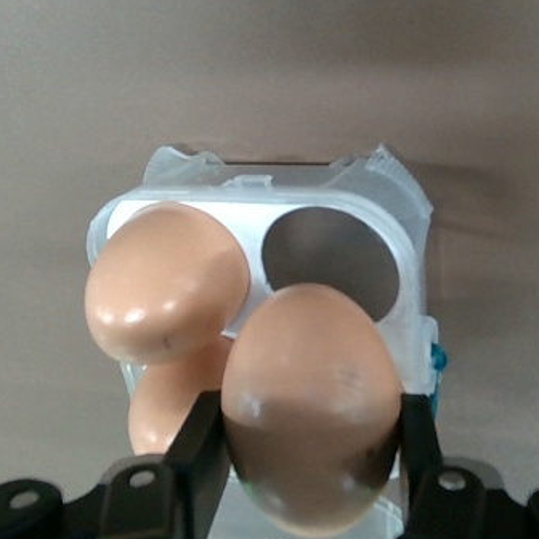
(1) Find the true width of the brown egg at column 310, row 380. In cm, please. Just the number.
Solution: 4.0
(2) How much does the brown egg at column 310, row 380 measure along its longest side in cm? Just the number.
Solution: 5.6
